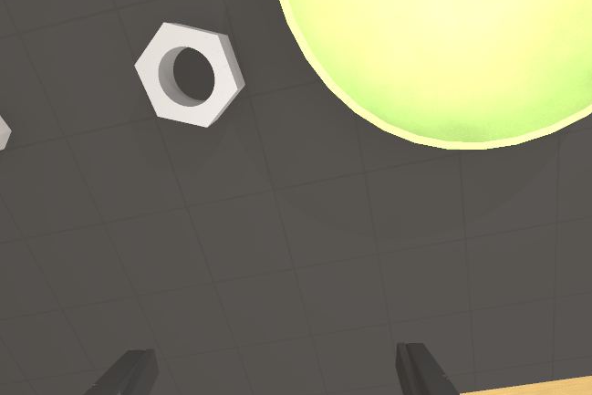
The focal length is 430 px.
What is the current distance between the fingertips and the nut at 166,86?
About 13.8 cm.

Is the spot at pixel 15,102 located on the left relative to the gripper in this image? True or false?
True.

Are the jaws nearer the spot at pixel 30,306 or the spot at pixel 535,122?
The spot at pixel 535,122.

